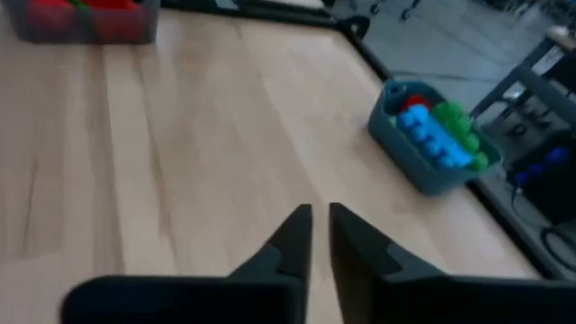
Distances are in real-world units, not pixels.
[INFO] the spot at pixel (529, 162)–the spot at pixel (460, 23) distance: 3.52 metres.
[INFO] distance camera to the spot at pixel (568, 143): 2.04 metres.
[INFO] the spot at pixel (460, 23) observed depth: 4.74 metres.
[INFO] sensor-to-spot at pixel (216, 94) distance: 0.47 metres.
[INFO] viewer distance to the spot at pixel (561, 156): 2.04 metres.
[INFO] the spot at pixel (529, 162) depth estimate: 2.21 metres.
